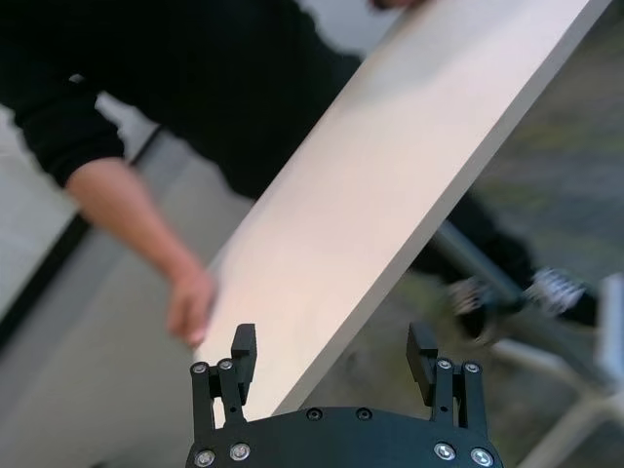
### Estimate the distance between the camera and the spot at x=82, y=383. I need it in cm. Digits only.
124.1

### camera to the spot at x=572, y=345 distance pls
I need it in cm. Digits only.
65.0

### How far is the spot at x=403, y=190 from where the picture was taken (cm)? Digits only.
32.0

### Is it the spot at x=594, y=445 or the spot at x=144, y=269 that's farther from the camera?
spot at x=144, y=269

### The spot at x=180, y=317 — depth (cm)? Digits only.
50.0

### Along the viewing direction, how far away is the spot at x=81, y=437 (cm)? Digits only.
129.1

